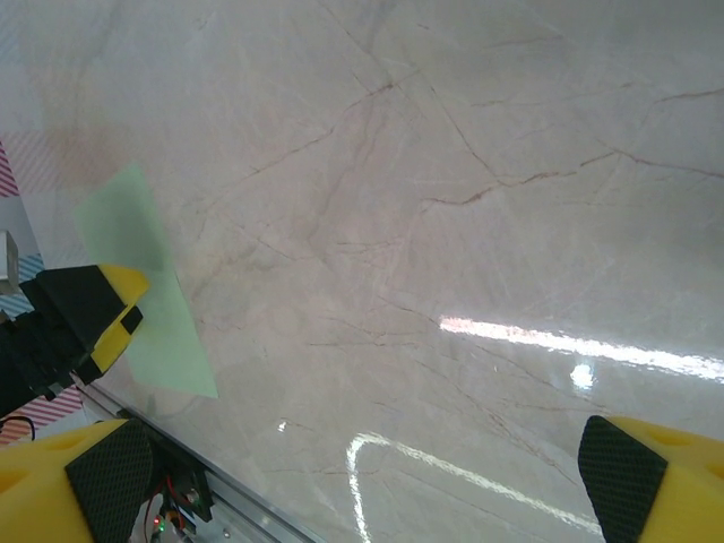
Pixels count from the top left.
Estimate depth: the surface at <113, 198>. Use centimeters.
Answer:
about 38.0 cm
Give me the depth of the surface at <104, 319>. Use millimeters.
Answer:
about 301 mm
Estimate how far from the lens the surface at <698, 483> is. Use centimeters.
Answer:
about 6.2 cm
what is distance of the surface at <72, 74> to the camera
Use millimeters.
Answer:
about 359 mm
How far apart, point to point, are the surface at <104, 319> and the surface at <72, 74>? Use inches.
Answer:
about 8.3 in
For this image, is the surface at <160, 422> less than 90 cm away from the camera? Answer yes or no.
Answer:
yes
